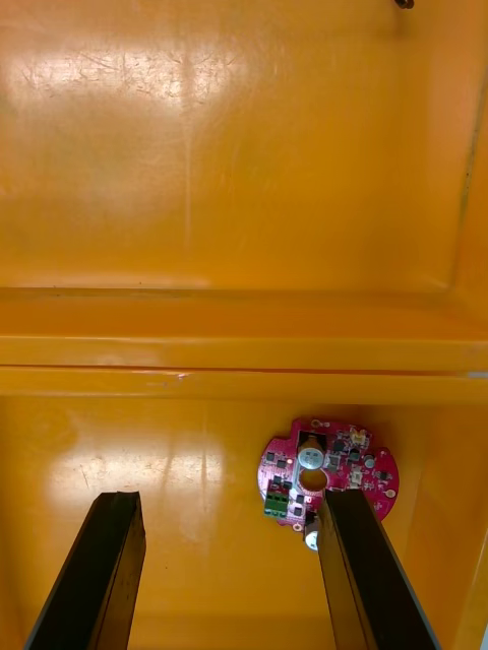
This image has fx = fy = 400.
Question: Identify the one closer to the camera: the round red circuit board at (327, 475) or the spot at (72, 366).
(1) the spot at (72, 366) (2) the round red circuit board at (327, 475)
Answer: 1

